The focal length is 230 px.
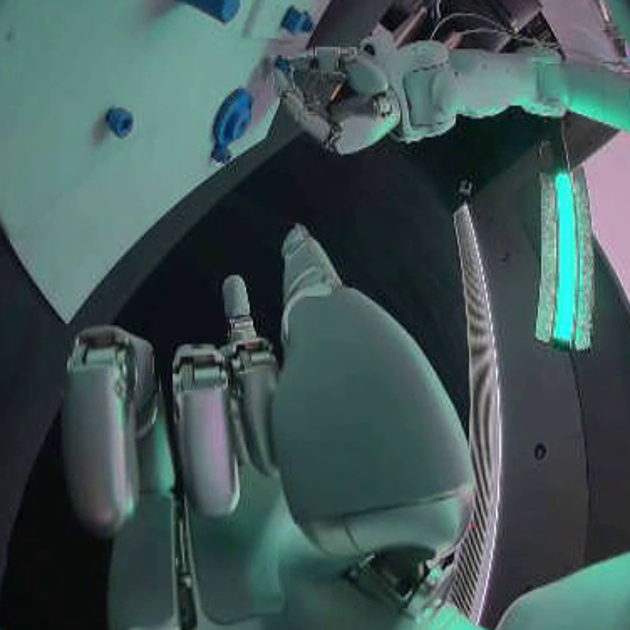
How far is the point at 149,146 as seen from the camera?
0.13 meters

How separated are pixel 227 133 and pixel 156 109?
111mm

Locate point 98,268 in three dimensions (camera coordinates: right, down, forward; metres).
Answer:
(-0.196, -0.036, 0.144)

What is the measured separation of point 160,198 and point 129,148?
0.08 meters

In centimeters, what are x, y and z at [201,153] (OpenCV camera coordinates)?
(-12.7, -15.0, 21.3)

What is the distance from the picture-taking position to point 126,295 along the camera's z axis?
8.89 inches

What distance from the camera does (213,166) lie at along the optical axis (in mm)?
258

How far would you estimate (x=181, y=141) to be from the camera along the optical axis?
16.9 cm

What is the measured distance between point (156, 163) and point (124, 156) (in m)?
0.04

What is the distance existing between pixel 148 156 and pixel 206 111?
0.07m

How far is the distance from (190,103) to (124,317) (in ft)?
0.73

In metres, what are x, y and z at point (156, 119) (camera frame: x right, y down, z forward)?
(-0.119, -0.123, 0.122)

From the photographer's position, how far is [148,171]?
15.0cm

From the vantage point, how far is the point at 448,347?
1711mm

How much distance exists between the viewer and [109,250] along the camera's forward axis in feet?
0.49

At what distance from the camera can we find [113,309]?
206 mm

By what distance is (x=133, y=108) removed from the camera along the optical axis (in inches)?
3.68

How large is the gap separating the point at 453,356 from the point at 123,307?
2128 millimetres
